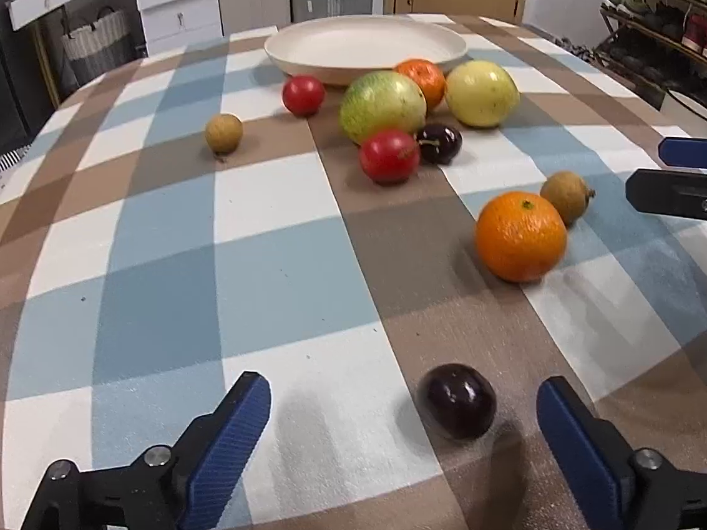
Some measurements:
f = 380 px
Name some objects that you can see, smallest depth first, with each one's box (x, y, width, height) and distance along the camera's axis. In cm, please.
red tomato: [359, 130, 61, 54], 18.9 cm
red tomato: [282, 75, 44, 42], 24.1 cm
white plate: [265, 15, 202, 70], 35.1 cm

